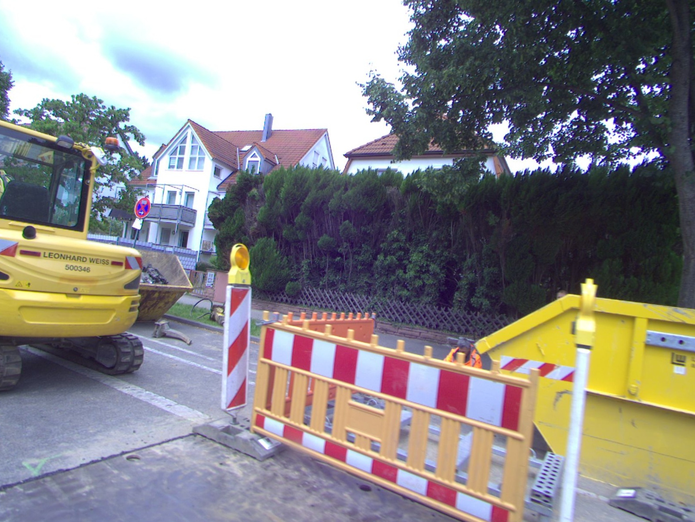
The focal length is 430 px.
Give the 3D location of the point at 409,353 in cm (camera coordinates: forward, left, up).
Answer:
(972, -140, -202)

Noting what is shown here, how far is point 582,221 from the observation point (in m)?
9.93

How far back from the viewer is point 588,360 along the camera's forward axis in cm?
233

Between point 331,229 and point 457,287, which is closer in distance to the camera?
point 457,287

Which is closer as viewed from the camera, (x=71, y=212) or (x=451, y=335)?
(x=71, y=212)

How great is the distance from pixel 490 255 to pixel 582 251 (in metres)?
2.13

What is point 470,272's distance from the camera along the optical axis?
1138cm

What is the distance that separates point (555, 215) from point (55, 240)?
9485 mm

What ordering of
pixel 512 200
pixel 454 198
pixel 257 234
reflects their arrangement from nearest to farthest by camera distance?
pixel 454 198, pixel 512 200, pixel 257 234

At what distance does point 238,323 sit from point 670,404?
3.89 m

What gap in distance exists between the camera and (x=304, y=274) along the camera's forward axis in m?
14.0

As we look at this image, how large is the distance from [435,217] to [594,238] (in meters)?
3.95

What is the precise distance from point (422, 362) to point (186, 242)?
3043 centimetres

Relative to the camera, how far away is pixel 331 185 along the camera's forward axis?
12866 mm

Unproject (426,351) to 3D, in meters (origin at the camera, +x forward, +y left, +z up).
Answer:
(10.24, -1.88, -2.08)

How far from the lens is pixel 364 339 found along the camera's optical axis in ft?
17.4

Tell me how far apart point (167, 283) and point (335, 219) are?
5345mm

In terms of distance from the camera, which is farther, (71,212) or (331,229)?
(331,229)

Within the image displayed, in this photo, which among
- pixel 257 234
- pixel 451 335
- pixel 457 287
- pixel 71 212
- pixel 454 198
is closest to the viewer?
pixel 71 212

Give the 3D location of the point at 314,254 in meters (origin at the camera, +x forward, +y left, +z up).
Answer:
(13.64, 1.06, 0.19)

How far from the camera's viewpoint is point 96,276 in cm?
432

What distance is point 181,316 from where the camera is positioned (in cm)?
1047

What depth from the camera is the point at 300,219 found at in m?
13.2
